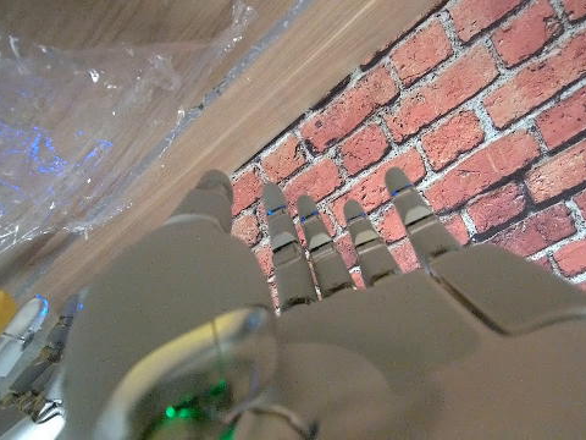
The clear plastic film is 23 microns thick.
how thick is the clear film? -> 23 microns
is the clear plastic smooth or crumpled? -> Crumpled
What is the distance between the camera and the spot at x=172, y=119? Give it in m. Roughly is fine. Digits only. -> 0.26
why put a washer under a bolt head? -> It spreads the clamping load and protects the surface underneath.
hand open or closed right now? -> The hand is open, with its fingers extended.
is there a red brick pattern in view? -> Yes, a red brick pattern fills the upper right.
